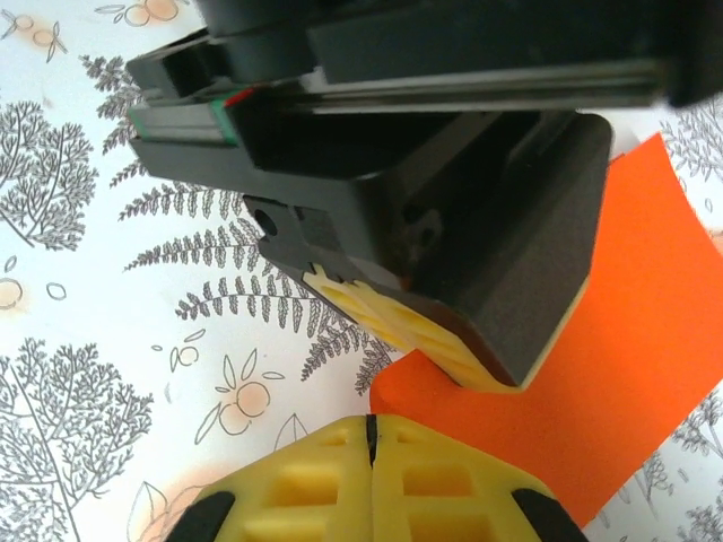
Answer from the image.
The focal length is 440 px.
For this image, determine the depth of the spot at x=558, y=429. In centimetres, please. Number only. 15.2
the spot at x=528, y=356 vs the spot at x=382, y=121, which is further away spot at x=528, y=356
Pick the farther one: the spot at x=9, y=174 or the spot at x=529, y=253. spot at x=9, y=174
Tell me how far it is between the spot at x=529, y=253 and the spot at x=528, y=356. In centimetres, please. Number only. 2.3
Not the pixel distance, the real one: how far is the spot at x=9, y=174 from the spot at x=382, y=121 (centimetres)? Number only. 14.5
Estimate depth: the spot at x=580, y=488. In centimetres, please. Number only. 15.0
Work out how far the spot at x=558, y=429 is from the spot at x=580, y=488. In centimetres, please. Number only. 2.1
